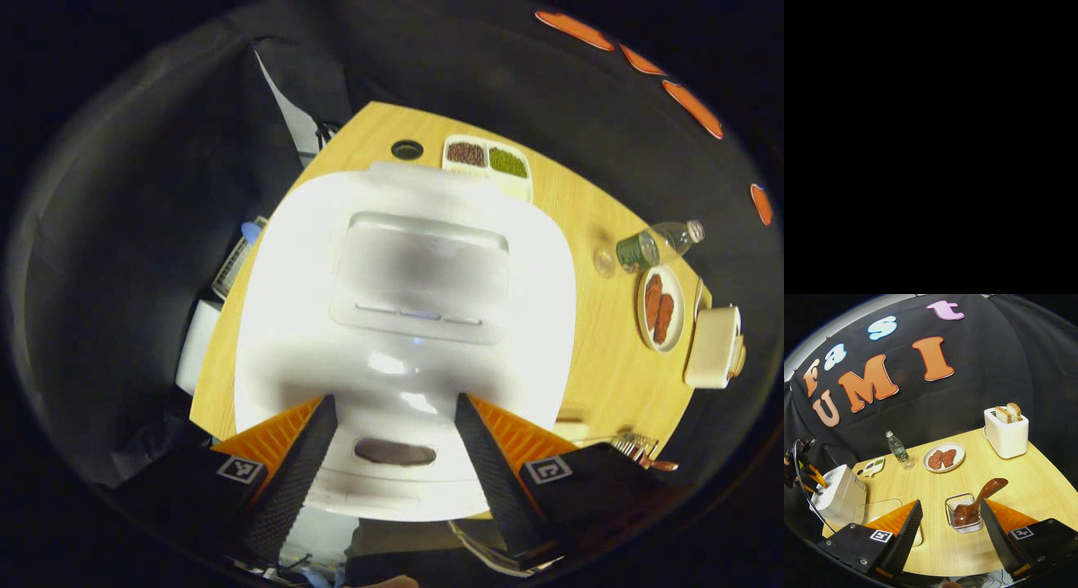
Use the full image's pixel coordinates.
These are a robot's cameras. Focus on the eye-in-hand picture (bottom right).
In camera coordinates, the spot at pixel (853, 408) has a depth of 71.5 cm.
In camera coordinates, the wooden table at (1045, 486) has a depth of 25.2 cm.
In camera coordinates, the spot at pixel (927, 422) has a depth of 75.8 cm.
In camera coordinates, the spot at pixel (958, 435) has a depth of 75.8 cm.
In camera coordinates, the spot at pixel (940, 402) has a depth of 68.9 cm.
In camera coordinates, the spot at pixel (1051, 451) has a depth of 54.5 cm.
